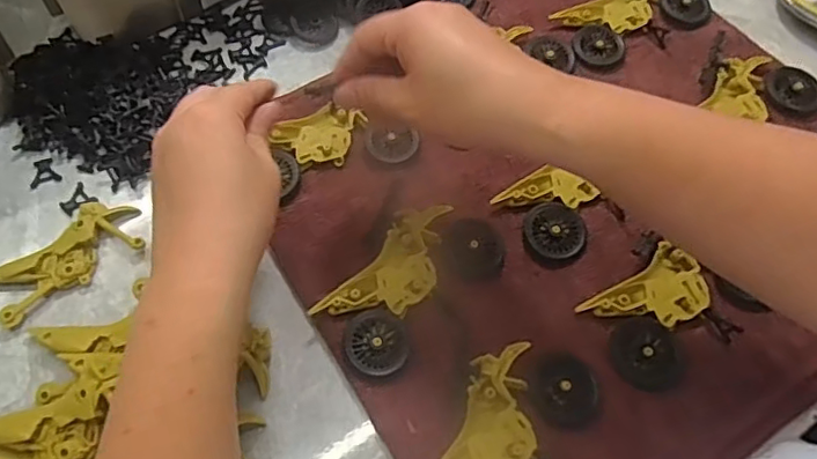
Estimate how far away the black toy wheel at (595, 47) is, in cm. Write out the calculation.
Endpoints: (572, 47), (625, 47)
Real span ≈ 4.0 cm
Span in the image = 625 − 572 = 53 px
Focal length ≈ 650 px
Distance = focal length × real span ÷ span in the image = 650 × 4.0 ÷ 53 = 49.1 cm
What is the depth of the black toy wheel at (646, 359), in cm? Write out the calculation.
Endpoints: (608, 356), (683, 356)
Real span ≈ 4.1 cm
Span in the image = 683 − 608 = 75 px
Distance = focal length × real span ÷ span in the image = 650 × 4.1 ÷ 75 = 35.5 cm
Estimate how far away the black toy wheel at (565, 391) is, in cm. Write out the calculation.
Endpoints: (566, 353), (566, 430)
Real span ≈ 4.2 cm
Span in the image = 430 − 353 = 77 px
Distance = focal length × real span ÷ span in the image = 650 × 4.2 ÷ 77 = 35.5 cm
